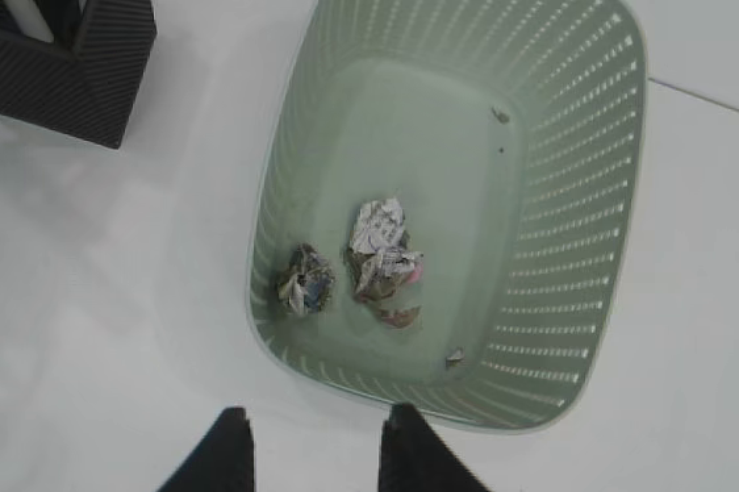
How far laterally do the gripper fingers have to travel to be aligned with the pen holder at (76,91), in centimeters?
9.7 left
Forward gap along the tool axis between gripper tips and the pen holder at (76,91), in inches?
7.4
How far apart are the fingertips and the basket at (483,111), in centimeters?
30.4
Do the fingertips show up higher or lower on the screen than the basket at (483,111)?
lower
